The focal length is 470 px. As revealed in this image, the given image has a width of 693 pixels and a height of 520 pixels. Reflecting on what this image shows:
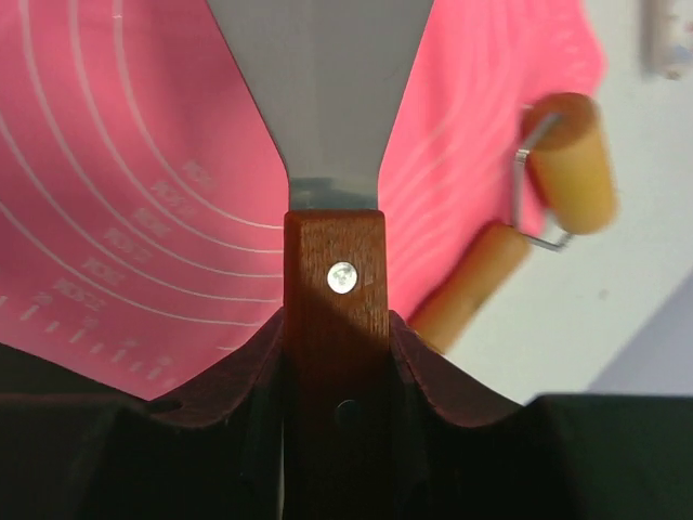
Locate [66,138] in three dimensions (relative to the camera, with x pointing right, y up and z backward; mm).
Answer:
(-87, 38, -146)

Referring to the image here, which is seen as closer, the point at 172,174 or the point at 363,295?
the point at 363,295

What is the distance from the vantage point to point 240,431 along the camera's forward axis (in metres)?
0.061

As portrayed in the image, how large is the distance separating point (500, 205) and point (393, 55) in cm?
20.2

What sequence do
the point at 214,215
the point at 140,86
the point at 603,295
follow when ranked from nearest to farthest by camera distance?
the point at 140,86 < the point at 214,215 < the point at 603,295

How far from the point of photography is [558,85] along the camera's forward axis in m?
0.273

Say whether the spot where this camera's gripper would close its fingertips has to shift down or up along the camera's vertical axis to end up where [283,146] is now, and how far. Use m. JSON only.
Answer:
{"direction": "up", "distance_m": 0.045}

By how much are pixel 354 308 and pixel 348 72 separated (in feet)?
0.179

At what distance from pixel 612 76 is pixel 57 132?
0.323m

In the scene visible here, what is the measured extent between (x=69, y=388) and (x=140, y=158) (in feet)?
0.320

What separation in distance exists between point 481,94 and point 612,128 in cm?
16.0

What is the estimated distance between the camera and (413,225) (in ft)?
0.851

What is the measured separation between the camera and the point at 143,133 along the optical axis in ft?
0.519

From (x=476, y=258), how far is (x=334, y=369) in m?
0.206

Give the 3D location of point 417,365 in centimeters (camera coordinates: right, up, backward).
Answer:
(1.4, -2.1, -9.3)

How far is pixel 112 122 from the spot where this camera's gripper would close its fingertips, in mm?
96

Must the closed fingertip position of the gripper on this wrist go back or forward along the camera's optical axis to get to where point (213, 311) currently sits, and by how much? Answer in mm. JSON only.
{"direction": "forward", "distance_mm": 60}

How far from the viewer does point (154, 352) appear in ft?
0.660

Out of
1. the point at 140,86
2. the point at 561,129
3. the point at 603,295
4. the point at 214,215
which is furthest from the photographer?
the point at 603,295

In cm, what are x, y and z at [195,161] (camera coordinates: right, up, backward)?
(-5.6, 3.6, -17.3)

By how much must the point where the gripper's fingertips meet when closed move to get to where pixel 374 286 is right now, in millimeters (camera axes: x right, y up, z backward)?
(9, 12, 39)

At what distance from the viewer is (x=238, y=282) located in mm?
210

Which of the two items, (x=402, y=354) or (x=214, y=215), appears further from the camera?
(x=214, y=215)

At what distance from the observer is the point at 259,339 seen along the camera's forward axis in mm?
110

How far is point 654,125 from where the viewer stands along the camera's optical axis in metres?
0.377

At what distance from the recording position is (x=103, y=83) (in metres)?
0.145

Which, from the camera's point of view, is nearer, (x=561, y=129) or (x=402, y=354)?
(x=402, y=354)
